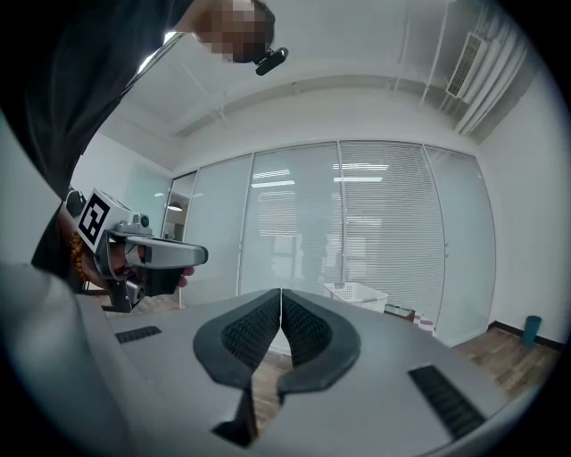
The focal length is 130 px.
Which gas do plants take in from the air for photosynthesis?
Carbon dioxide.
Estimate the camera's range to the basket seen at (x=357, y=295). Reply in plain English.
The camera sees the basket seen at (x=357, y=295) at a depth of 32.9 inches.
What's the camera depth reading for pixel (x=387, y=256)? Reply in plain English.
The range from the camera to pixel (x=387, y=256) is 41.5 inches.
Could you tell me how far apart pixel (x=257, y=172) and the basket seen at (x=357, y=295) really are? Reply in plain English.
distance from pixel (x=257, y=172) to the basket seen at (x=357, y=295) is roughly 66.4 inches
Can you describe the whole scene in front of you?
You are in a white room with frosted glass panels and blinds along the far wall. A person in dark clothing stands on the left, holding a device with a black-and-white square marker on it. A white basket is visible beyond your dark gripper fingers, and a blue bin stands on the wooden floor to the right.
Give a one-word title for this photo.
Gripper
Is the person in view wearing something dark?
Yes, a dark top.
